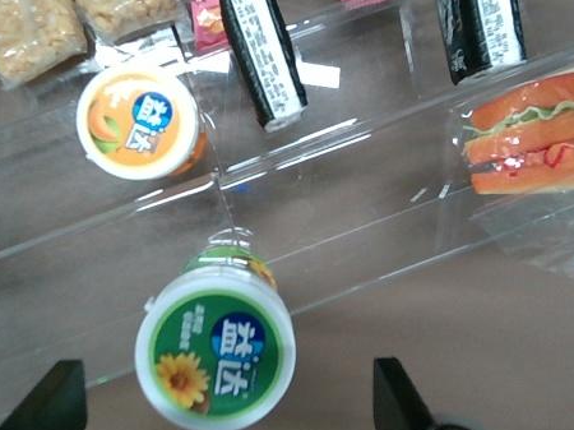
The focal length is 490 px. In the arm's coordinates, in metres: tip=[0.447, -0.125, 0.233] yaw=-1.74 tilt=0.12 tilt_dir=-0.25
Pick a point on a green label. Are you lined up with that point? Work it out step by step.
Green label: pixel (214, 352)
Spot straight below the gripper: (235, 353)
Error right in the image ≈ -0.007 m
Error up in the image ≈ 0.000 m
Image right, in the arm's axes = (cos(yaw), sin(yaw)) = (cos(-1.74), sin(-1.74)) = (-0.168, -0.986)
Image up, in the arm's axes = (-sin(yaw), cos(yaw)) = (0.986, -0.168)
Move = error right × image right + error up × image up = -0.007 × (-0.168, -0.986) + 0.000 × (0.986, -0.168) = (0.001, 0.007) m
Goal = tip + move = (0.447, -0.125) + (0.001, 0.007) = (0.448, -0.118) m
Distance to move = √(0.001² + 0.007²) = 0.007 m
Lined up (within 0.02 m)? 0.007 < 0.02, so yes
